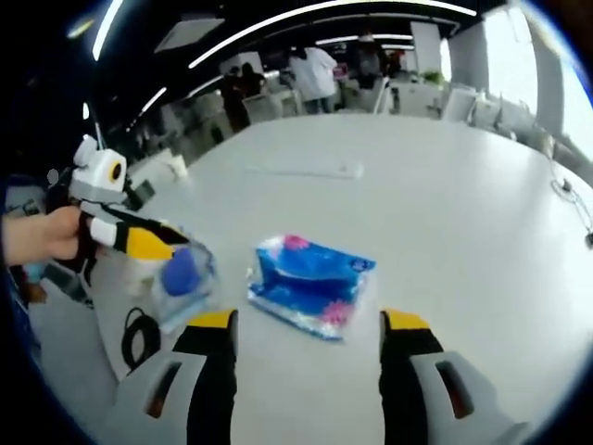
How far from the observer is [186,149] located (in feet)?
12.919

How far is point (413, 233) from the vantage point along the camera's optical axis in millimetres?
252

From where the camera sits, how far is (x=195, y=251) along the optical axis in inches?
11.99

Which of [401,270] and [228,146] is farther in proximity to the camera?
[228,146]

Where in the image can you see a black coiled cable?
(139, 336)

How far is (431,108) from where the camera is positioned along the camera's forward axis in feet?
6.679

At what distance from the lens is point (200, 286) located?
24.7cm

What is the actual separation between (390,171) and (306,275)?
11.68 inches

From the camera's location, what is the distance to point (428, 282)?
0.194 metres

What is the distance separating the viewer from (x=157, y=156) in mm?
1507

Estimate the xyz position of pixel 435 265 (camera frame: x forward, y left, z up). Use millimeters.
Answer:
(206, -165, -50)

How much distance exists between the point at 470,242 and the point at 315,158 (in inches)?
15.57

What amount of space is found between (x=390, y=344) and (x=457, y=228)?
263 millimetres

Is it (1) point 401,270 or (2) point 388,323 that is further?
(1) point 401,270

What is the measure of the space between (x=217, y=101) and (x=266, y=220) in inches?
191.87

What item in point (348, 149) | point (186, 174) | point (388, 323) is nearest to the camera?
point (388, 323)

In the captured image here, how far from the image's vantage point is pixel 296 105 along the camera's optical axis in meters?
3.145

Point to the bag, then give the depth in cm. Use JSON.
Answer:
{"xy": [185, 278], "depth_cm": 25.9}

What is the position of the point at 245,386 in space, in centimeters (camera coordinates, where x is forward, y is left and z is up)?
(14.8, 6.4, -16.8)
